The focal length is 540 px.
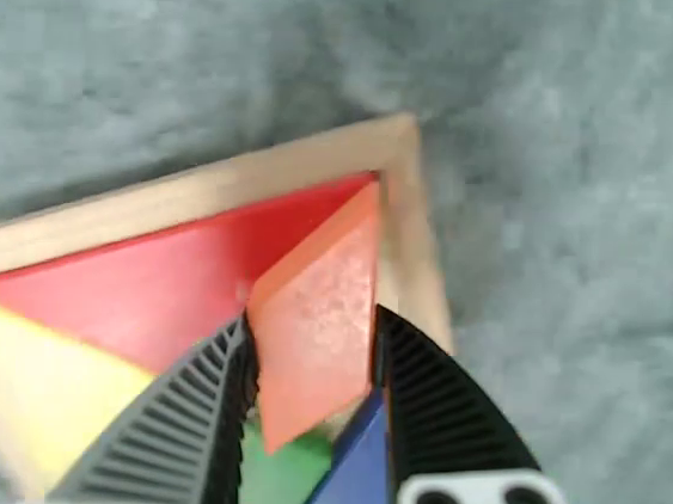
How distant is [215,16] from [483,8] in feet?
0.21

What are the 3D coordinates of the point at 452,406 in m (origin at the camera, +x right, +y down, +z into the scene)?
(0.020, 0.027, 0.094)

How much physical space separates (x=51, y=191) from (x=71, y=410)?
0.06 meters

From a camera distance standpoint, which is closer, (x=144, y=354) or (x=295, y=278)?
(x=295, y=278)

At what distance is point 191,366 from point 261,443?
2.15 inches

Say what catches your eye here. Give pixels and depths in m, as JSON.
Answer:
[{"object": "tray", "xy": [189, 191], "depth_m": 0.127}]

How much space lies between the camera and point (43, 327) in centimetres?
13.2

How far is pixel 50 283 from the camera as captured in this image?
128 mm

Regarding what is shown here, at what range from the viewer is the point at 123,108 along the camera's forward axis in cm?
12.9

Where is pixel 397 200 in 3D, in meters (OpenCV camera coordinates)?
(0.015, -0.013, 0.132)

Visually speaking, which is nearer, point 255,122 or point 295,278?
point 295,278

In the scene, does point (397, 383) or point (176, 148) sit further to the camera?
point (176, 148)

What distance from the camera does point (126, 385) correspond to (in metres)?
0.14

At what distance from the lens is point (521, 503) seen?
0.08 meters

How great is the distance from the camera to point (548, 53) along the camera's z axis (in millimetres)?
134

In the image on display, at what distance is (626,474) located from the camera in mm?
178

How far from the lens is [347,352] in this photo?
0.12m
